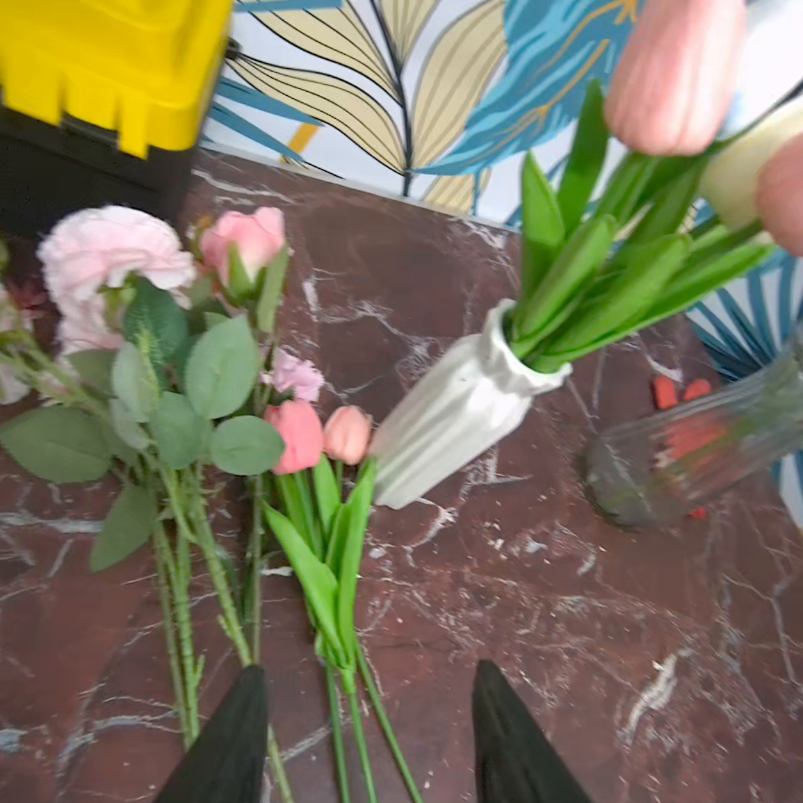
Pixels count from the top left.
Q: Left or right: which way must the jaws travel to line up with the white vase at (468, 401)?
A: Easy: right.
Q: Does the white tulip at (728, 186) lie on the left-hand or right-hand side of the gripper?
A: Right, that's it.
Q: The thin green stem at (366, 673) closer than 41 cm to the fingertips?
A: yep
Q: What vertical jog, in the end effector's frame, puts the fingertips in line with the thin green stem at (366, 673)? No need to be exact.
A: Move 20 cm down.
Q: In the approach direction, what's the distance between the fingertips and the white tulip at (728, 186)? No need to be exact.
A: 12 cm more.
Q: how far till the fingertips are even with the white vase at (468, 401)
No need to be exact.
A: Around 18 cm forward.
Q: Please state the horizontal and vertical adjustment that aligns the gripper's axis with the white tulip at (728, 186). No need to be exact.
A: Go 13 cm right and 8 cm up.
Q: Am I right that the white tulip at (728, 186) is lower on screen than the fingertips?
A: Nope.
